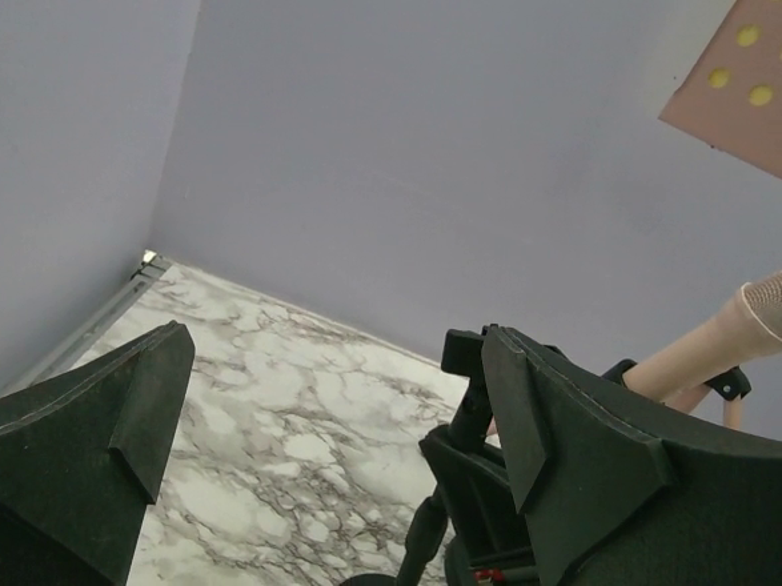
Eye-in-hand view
**gripper to the microphone: go left or go right?
a: right
b: left**
a

**How far should the end effector advance along its axis to be level with the microphone?
a: 33cm
b: 18cm
c: 59cm
d: 10cm**
d

